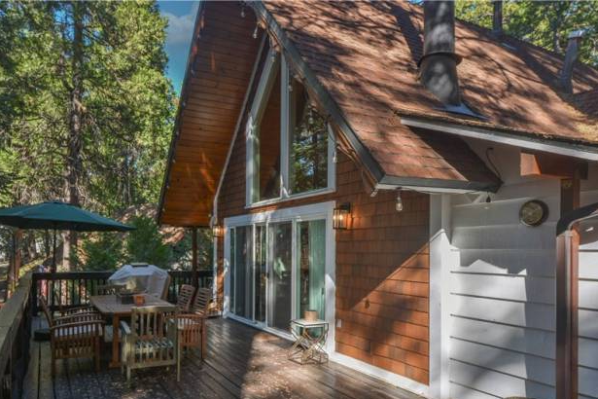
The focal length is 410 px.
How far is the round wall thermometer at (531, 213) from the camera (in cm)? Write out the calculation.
Edges: (518, 213), (548, 213)
Actual span ~ 25.1 cm
Apparent span = 548 - 518 = 30 px
Distance = focal length * actual span / apparent span = 410 * 25.1 / 30 = 343.0 cm
